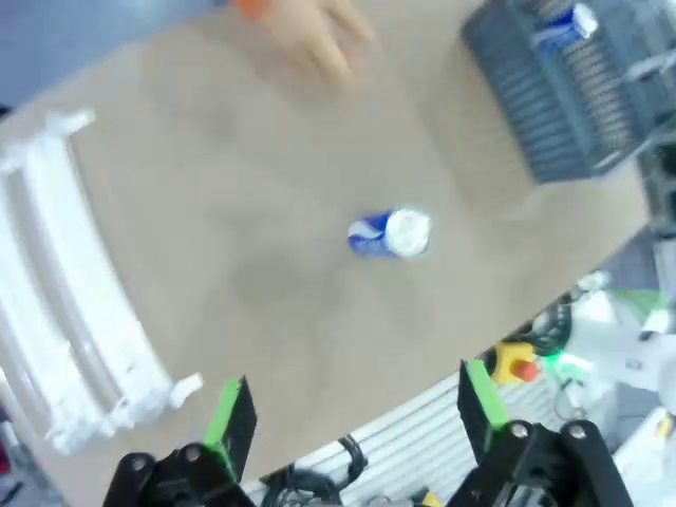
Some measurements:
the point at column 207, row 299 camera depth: 0.431 meters
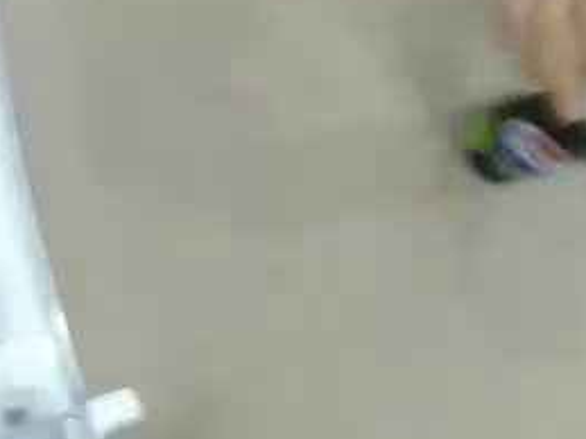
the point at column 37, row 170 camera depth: 0.447 meters
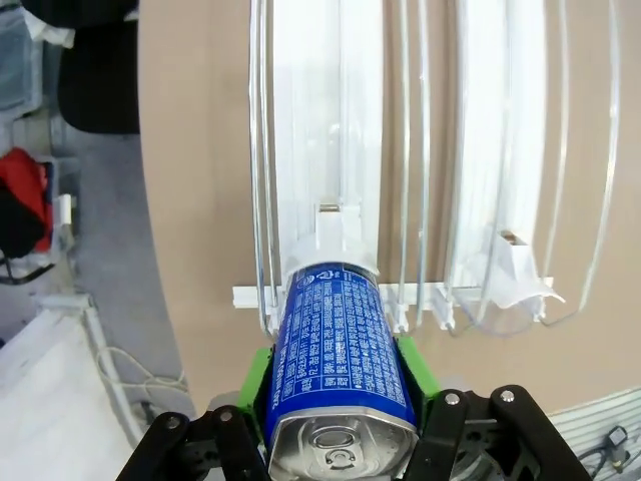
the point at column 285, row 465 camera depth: 0.092 meters
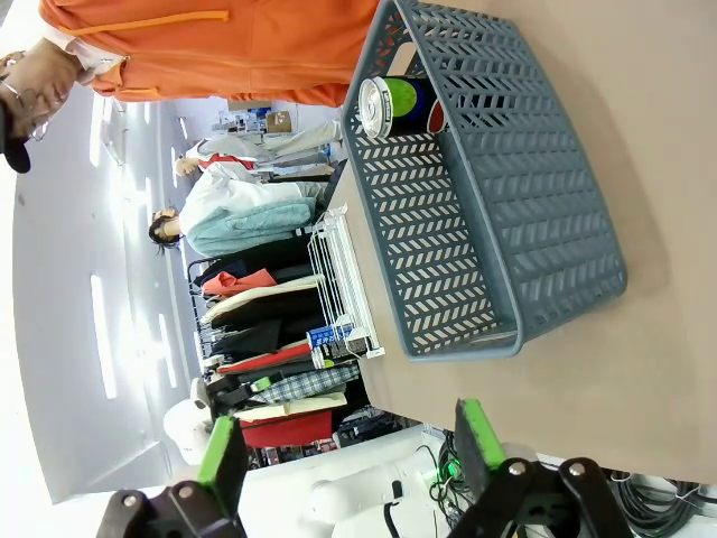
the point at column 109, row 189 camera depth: 3.524 meters
